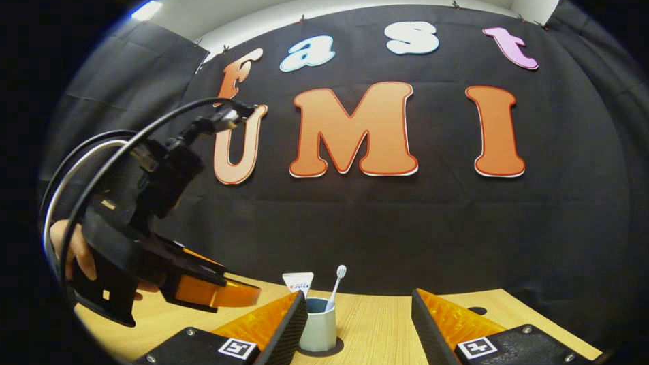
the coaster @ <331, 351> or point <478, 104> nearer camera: The coaster @ <331, 351>.
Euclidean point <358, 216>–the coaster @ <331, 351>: 38.3 cm.
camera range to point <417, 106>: 50.7 cm.
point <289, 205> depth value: 64.8 cm.
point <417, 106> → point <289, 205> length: 48.5 cm.
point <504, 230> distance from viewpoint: 40.9 cm.
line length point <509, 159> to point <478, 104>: 18.9 cm.
